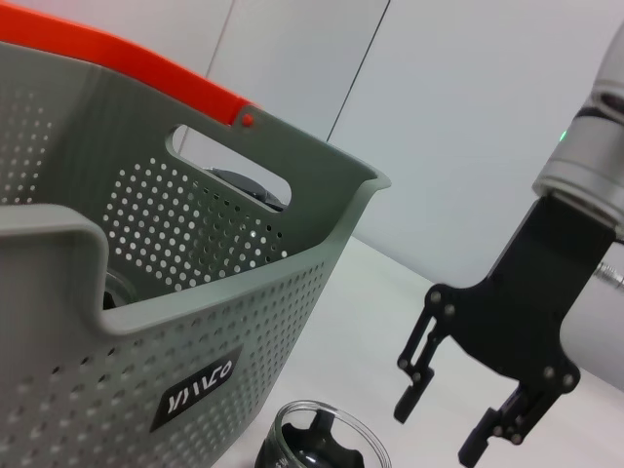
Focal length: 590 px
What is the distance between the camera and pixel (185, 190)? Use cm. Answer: Around 45.9 centimetres.
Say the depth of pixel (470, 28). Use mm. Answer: It's 876 millimetres away.
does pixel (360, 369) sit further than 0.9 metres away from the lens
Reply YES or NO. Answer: NO
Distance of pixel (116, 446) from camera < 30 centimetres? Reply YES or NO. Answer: YES
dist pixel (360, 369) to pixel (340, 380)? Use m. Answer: roughly 0.041 metres
